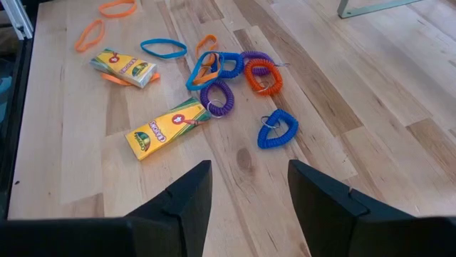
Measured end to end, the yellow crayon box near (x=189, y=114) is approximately 9.5 centimetres.
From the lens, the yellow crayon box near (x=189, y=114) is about 28.0 centimetres away.
